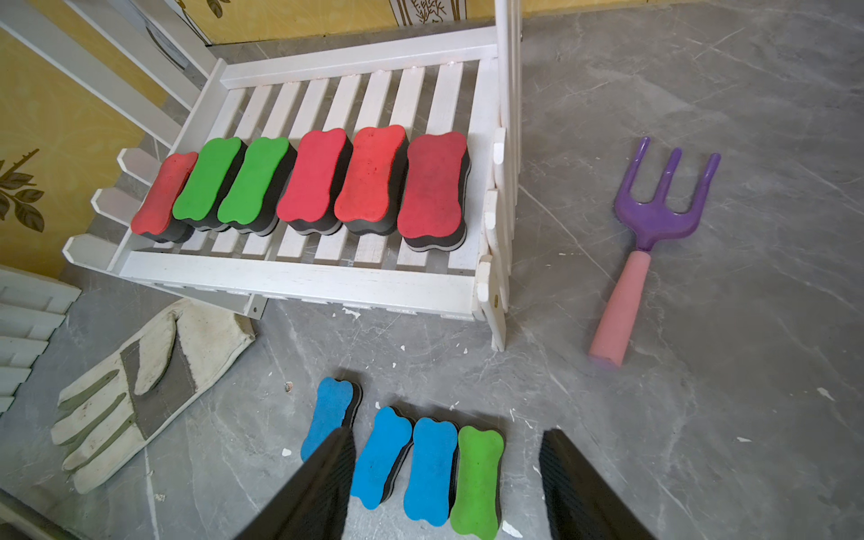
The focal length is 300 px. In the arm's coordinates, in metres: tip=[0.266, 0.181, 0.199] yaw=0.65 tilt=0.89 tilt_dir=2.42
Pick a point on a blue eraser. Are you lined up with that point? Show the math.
Blue eraser: at (436, 437)
Spot straight below the gripper: (492, 423)
Error right in the picture ≈ -0.046 m
Error up in the picture ≈ -0.011 m
Picture right, in the arm's axes = (cos(yaw), sin(yaw)) = (cos(0.65), sin(0.65)) = (0.796, 0.605)
Picture up, in the arm's axes = (-sin(yaw), cos(yaw)) = (-0.605, 0.796)
Move = error right × picture right + error up × picture up = -0.046 × (0.796, 0.605) + (-0.011) × (-0.605, 0.796) = (-0.030, -0.037) m
Target = tip + move = (0.266, 0.181) + (-0.030, -0.037) = (0.236, 0.144) m
Length of the move = √((-0.030)² + (-0.037)²) = 0.048 m
Lined up (within 0.02 m)? 0.048 ≥ 0.02, so no
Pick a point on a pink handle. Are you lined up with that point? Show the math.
Pink handle: at (607, 351)
Spot straight below the gripper: (492, 423)
Error right in the picture ≈ 0.098 m
Error up in the picture ≈ 0.053 m
Picture right, in the arm's axes = (cos(yaw), sin(yaw)) = (cos(0.65), sin(0.65)) = (0.796, 0.605)
Picture up, in the arm's axes = (-sin(yaw), cos(yaw)) = (-0.605, 0.796)
Move = error right × picture right + error up × picture up = 0.098 × (0.796, 0.605) + 0.053 × (-0.605, 0.796) = (0.046, 0.101) m
Target = tip + move = (0.266, 0.181) + (0.046, 0.101) = (0.312, 0.282) m
Length of the move = √(0.046² + 0.101²) = 0.111 m
Lined up (within 0.02 m)? 0.111 ≥ 0.02, so no
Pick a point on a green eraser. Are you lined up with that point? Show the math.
Green eraser: at (472, 514)
Spot straight below the gripper: (492, 423)
Error right in the picture ≈ -0.016 m
Error up in the picture ≈ -0.059 m
Picture right, in the arm's axes = (cos(yaw), sin(yaw)) = (cos(0.65), sin(0.65)) = (0.796, 0.605)
Picture up, in the arm's axes = (-sin(yaw), cos(yaw)) = (-0.605, 0.796)
Move = error right × picture right + error up × picture up = -0.016 × (0.796, 0.605) + (-0.059) × (-0.605, 0.796) = (0.023, -0.057) m
Target = tip + move = (0.266, 0.181) + (0.023, -0.057) = (0.289, 0.124) m
Length of the move = √(0.023² + (-0.057)²) = 0.061 m
Lined up (within 0.02 m)? 0.061 ≥ 0.02, so no
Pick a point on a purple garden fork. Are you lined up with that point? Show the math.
Purple garden fork: at (655, 223)
Spot straight below the gripper: (492, 423)
Error right in the picture ≈ 0.162 m
Error up in the picture ≈ 0.164 m
Picture right, in the arm's axes = (cos(yaw), sin(yaw)) = (cos(0.65), sin(0.65)) = (0.796, 0.605)
Picture up, in the arm's axes = (-sin(yaw), cos(yaw)) = (-0.605, 0.796)
Move = error right × picture right + error up × picture up = 0.162 × (0.796, 0.605) + 0.164 × (-0.605, 0.796) = (0.030, 0.229) m
Target = tip + move = (0.266, 0.181) + (0.030, 0.229) = (0.296, 0.410) m
Length of the move = √(0.030² + 0.229²) = 0.231 m
Lined up (within 0.02 m)? 0.231 ≥ 0.02, so no
